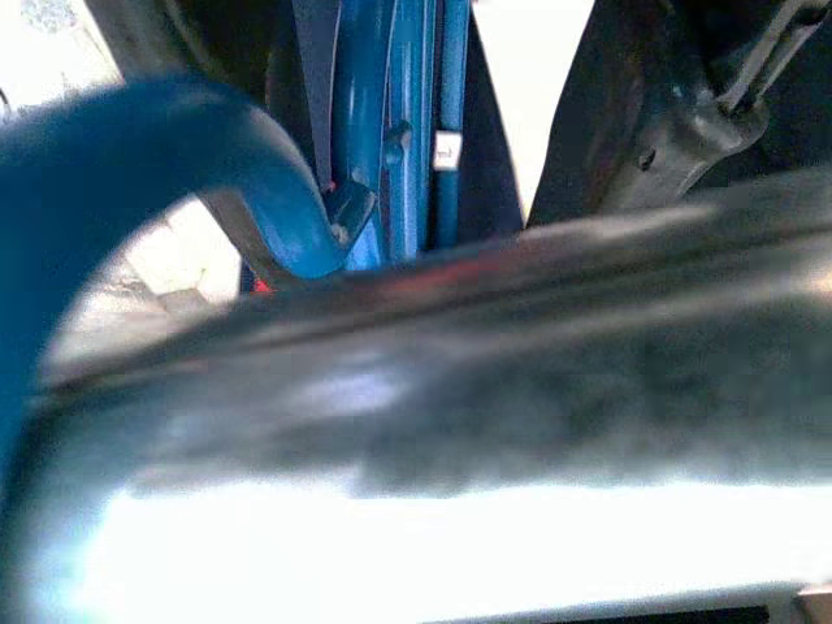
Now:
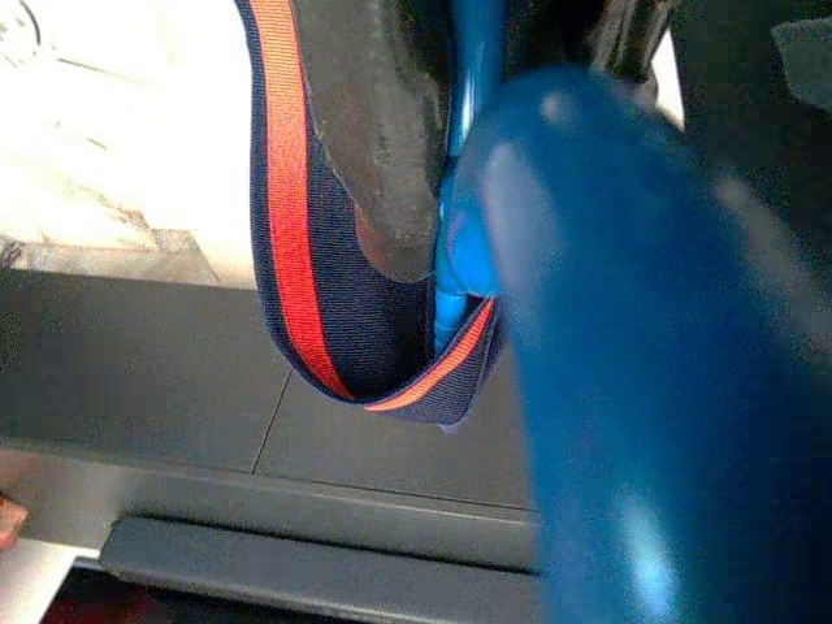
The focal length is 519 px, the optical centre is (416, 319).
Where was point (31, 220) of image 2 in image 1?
hidden
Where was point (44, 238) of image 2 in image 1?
hidden
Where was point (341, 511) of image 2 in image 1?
hidden
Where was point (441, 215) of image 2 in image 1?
moved
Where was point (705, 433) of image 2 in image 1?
on the gripper
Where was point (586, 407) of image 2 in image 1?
on the gripper
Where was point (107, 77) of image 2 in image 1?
hidden
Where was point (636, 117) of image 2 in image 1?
on the gripper
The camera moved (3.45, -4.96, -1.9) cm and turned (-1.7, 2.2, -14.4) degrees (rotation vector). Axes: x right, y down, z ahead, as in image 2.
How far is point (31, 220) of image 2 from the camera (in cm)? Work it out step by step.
Match in image 1: hidden, so can't triangulate
Depth by eye ≈ 111.6 cm
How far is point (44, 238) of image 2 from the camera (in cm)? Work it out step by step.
Match in image 1: hidden, so can't triangulate
Depth by eye ≈ 114.8 cm
